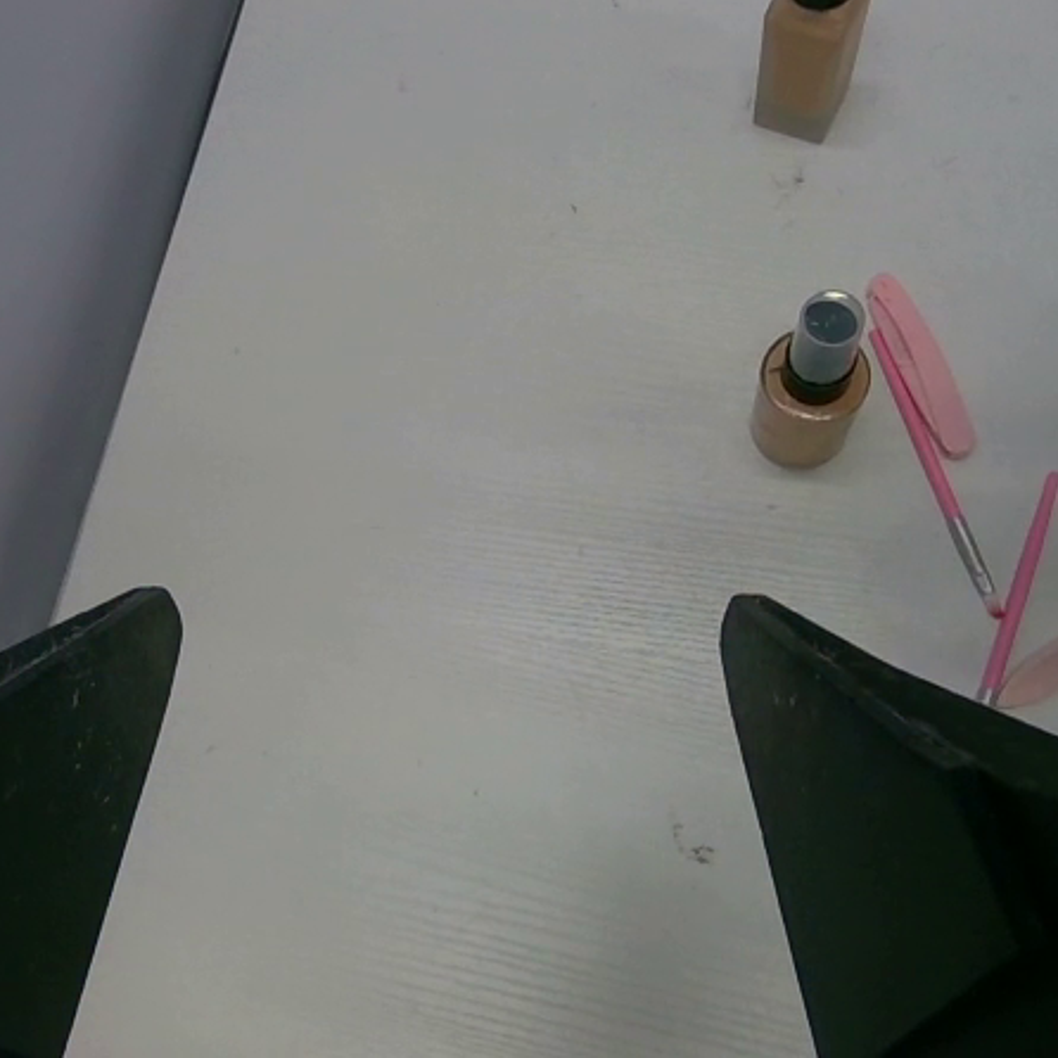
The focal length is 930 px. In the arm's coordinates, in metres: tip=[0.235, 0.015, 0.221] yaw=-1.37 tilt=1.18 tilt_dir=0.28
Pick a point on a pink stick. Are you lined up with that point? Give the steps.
Pink stick: pixel (921, 357)
Where the gripper would land if lowered straight down: (578, 710)
Gap right in the picture: about 0.136 m
Gap up in the picture: about 0.131 m
Picture right, in the arm's axes = (cos(yaw), sin(yaw)) = (cos(-1.37), sin(-1.37)) = (0.199, -0.980)
Picture up, in the arm's axes = (-sin(yaw), cos(yaw)) = (0.980, 0.199)
Move = gap right * picture right + gap up * picture up = 0.136 * (0.199, -0.980) + 0.131 * (0.980, 0.199) = (0.155, -0.107) m
Target = tip + move = (0.235, 0.015) + (0.155, -0.107) = (0.390, -0.092) m
Distance to move = sqrt(0.155^2 + (-0.107)^2) = 0.188 m
Lined up (within 0.02 m)? 0.188 >= 0.02, so no
